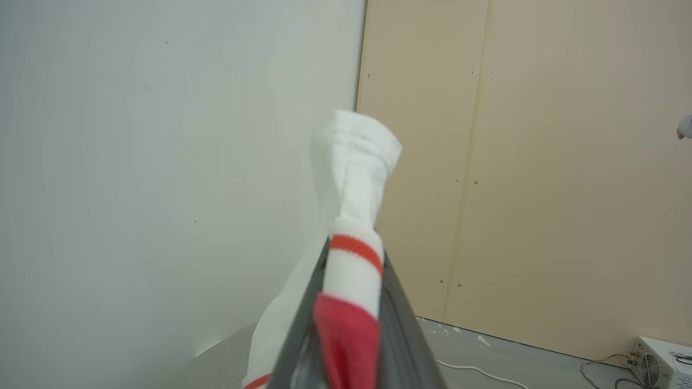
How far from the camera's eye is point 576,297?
698 mm

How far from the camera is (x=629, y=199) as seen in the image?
2.123 feet

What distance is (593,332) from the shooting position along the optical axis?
68.5 cm

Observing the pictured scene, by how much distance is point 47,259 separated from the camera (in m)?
0.33

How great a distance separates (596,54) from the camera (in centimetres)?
66.0
